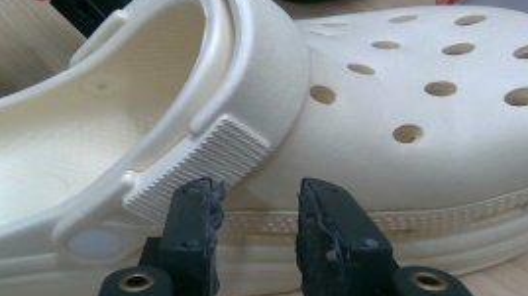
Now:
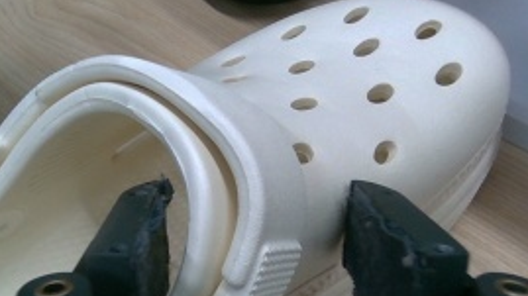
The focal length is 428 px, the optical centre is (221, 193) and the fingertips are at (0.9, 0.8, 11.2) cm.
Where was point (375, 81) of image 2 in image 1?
[443, 77]
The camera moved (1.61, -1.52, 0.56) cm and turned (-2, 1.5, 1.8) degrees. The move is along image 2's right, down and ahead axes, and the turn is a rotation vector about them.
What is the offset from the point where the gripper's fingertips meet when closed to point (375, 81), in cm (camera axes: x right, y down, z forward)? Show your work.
Match in image 1: (443, 77)
Lens distortion: small
With the camera's turn undone = (443, 77) rotated by (2, -1.5, -1.8) degrees = (427, 56)
Shift in x = 427 - 375 = 52 px
Pixels from centre = 427 - 221 = 206 px
Depth = (focal length × move right - pixels from centre × move ahead) / shift = (428 × 1.61 - 206 × 0.56) / 52 = (689.08 - 115.36) / 52 = 573.72 / 52 = 11.0 cm
Right of the camera = (x - centre x) × depth / focal length = (375 - 221) × 11.0 / 428 = 4.0 cm
Down from the camera = (y - centre y) × depth / focal length = (81 - 193) × 11.0 / 428 = -2.9 cm
From the fingertips = (right, down, depth) - fingertips = (4.0, -2.9, 11.0) - (0.9, 0.8, 11.2) = (3.1, -3.7, -0.2) cm
Between the fingers? no
